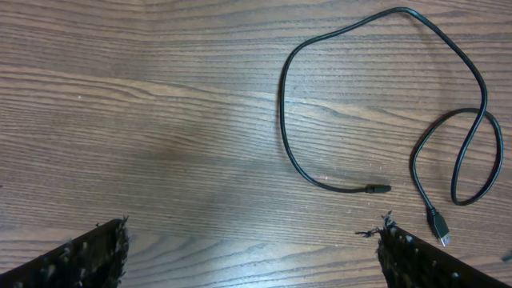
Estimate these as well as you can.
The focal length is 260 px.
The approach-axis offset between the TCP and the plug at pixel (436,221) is 16.2 centimeters.
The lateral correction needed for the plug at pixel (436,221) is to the right.
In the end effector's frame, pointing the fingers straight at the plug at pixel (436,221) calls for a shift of 21.2 centimeters to the right and 14.2 centimeters down.
